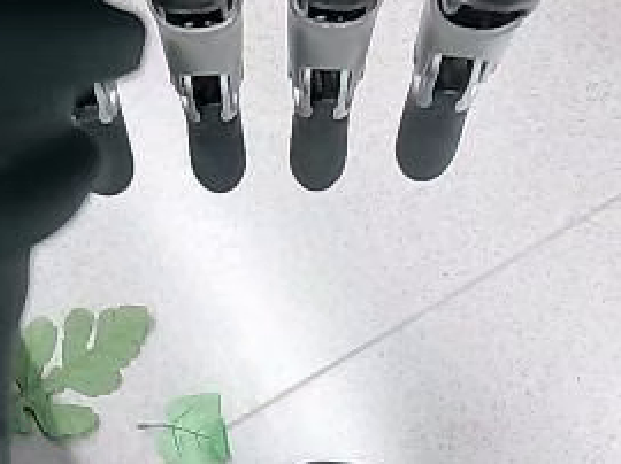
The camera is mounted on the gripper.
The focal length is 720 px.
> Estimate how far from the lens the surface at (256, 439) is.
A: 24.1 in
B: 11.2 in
A
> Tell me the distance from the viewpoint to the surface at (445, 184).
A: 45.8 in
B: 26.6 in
B
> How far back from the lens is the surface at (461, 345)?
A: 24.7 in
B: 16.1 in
A
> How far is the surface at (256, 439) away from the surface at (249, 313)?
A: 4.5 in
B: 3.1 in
A
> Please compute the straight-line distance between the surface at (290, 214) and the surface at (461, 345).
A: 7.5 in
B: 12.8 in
A
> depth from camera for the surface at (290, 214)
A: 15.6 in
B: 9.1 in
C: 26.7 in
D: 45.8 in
C
